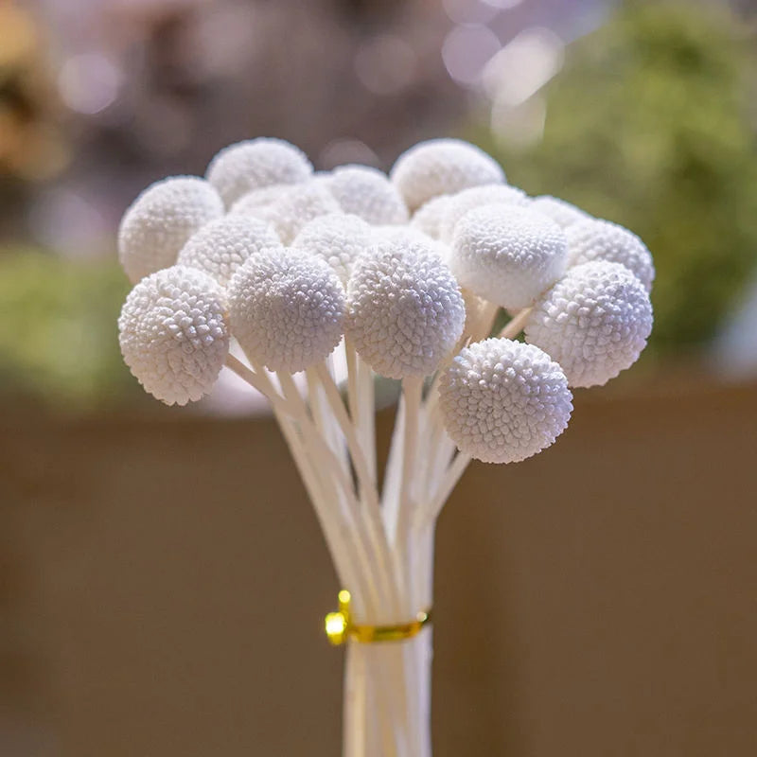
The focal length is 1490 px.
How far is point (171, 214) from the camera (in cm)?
32.9
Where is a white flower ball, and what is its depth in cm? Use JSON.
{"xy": [175, 334], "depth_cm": 29.3}
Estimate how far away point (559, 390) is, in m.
0.29
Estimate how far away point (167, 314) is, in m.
0.29
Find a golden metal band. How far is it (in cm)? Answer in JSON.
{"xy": [368, 632], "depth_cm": 33.6}
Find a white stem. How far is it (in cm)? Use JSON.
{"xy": [365, 496], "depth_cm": 32.3}
